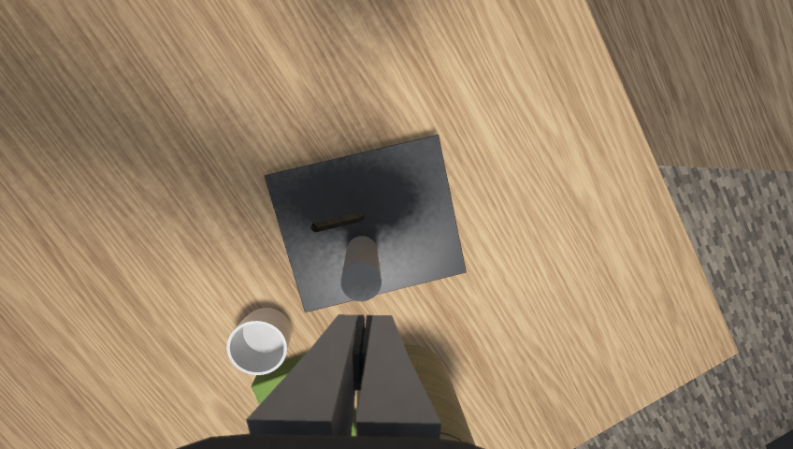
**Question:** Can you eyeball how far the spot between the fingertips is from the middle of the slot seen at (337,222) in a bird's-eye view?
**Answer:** 2.3 centimetres

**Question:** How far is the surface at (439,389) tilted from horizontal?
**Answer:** 90 deg

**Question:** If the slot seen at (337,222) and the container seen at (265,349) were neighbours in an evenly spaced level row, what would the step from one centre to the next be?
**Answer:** 10.3 centimetres

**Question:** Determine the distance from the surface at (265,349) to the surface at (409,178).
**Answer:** 16.9 centimetres

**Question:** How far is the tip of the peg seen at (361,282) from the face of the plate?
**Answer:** 6.6 centimetres

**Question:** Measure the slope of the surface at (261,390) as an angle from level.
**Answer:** 1 deg

